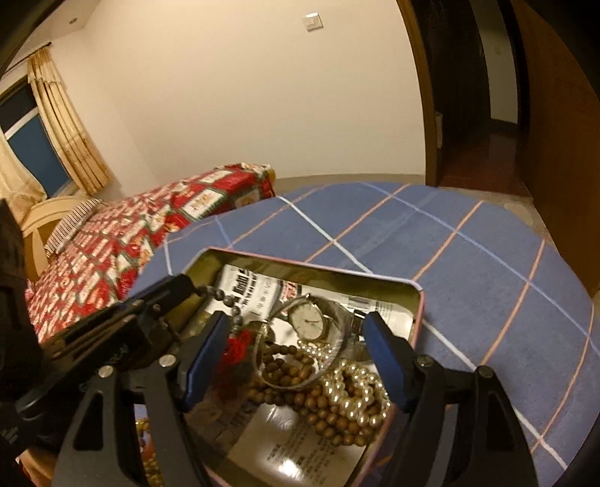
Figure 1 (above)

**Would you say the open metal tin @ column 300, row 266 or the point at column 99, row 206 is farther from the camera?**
The point at column 99, row 206.

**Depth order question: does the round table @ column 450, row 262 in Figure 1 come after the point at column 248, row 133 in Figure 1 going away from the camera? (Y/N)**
N.

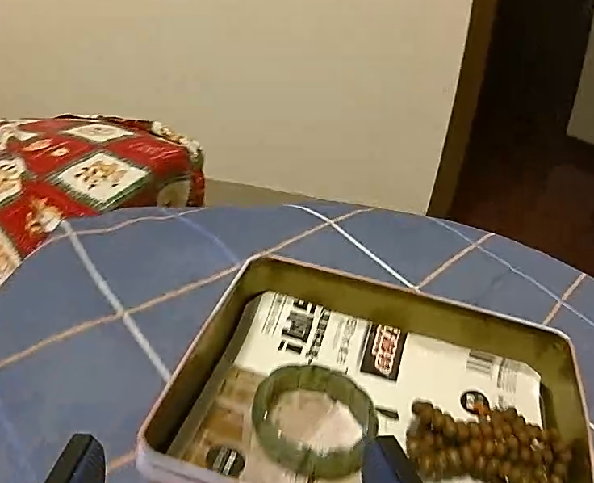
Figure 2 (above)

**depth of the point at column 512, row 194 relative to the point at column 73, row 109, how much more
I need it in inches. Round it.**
27 inches.

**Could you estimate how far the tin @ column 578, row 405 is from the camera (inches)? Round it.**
9 inches.

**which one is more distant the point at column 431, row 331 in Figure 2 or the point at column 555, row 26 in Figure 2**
The point at column 555, row 26 in Figure 2.

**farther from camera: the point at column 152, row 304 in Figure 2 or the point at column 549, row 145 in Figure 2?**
The point at column 549, row 145 in Figure 2.

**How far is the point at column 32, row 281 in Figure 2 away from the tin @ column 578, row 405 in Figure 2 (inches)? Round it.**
13 inches.

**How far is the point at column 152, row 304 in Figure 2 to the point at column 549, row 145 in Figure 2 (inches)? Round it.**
123 inches.

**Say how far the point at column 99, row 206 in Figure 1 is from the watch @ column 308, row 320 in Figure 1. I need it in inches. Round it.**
74 inches.

